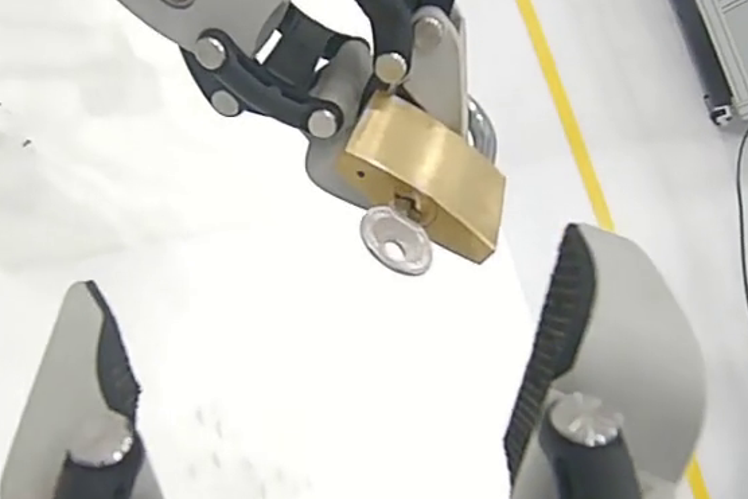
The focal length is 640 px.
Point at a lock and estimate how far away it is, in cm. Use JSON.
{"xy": [425, 174], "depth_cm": 15.7}
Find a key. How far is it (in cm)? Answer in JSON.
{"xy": [397, 237], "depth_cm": 15.5}
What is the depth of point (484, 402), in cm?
45.9
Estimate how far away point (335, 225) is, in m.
0.42
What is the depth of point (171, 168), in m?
0.36
